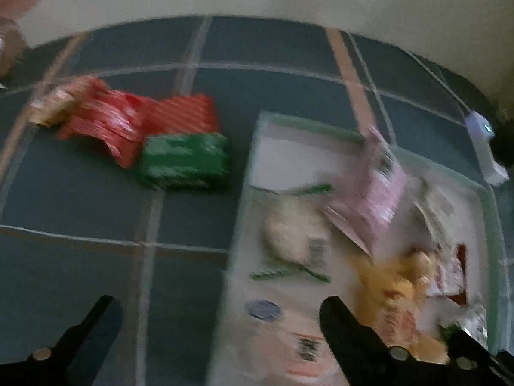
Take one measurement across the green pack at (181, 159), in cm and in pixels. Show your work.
Physical size: about 4.7 cm
Edge pixels: (181, 133), (183, 189)
Apparent size = sqrt((183 - 181)^2 + (189 - 133)^2) = 56 px
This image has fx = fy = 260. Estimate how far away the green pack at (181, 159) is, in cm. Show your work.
Distance = focal length * physical size / apparent size = 260 * 4.7 / 56 = 21.8 cm
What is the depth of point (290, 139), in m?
0.229
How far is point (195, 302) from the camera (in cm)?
19.0
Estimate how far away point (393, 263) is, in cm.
16.6
